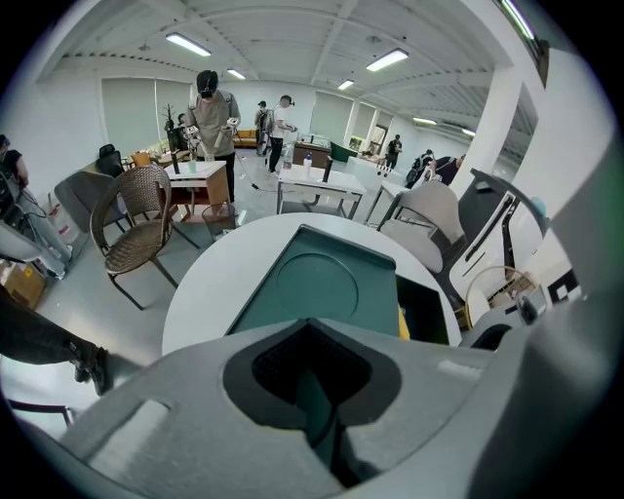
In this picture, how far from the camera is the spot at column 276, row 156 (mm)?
2712 millimetres
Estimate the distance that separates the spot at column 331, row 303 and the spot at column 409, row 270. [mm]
269 millimetres
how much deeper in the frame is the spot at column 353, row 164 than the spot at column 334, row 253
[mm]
3041 millimetres
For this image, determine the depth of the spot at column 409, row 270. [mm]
297 millimetres
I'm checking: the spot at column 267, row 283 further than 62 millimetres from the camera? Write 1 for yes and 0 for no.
1
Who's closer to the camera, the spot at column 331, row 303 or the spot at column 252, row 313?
the spot at column 252, row 313
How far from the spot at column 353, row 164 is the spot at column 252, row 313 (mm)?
3893 millimetres
